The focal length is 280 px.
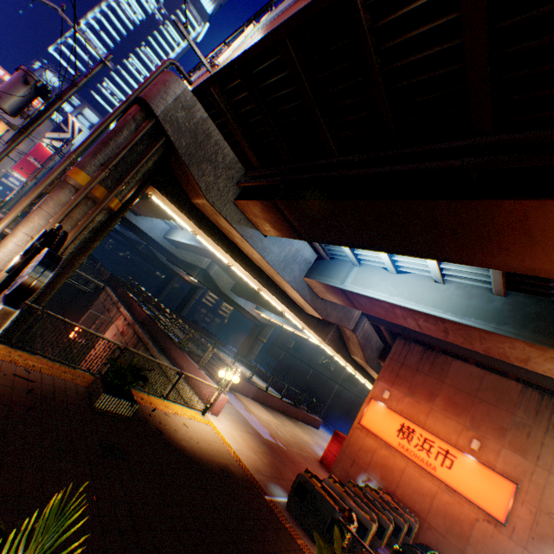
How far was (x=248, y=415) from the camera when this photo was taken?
15852mm

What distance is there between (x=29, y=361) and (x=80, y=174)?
532 centimetres

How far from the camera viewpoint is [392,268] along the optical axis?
35.9ft

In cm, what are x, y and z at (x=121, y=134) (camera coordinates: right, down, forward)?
(-478, -438, 852)

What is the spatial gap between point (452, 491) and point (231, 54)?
1874 cm

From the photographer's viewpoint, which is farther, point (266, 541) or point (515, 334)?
point (515, 334)

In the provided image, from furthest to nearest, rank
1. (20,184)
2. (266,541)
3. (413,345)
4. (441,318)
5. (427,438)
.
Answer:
(20,184)
(413,345)
(427,438)
(441,318)
(266,541)

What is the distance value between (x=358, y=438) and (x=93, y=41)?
7774 centimetres

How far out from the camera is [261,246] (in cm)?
1210

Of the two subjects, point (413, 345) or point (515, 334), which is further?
point (413, 345)

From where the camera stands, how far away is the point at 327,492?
8312 mm

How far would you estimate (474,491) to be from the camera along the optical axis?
11.8m

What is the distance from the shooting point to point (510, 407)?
1278 centimetres

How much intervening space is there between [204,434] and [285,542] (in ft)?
13.8

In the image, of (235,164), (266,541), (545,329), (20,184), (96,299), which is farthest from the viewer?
(20,184)

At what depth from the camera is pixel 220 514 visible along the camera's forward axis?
6297 mm

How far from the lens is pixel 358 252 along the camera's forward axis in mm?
11961

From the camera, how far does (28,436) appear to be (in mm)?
4996

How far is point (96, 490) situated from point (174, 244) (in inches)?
1126

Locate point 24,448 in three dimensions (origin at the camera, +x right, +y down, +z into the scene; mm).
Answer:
(-4298, 2927, 4719)

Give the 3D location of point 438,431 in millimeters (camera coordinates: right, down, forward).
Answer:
(8023, 7679, 13766)

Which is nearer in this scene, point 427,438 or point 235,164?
point 235,164

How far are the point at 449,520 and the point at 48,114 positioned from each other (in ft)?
75.4
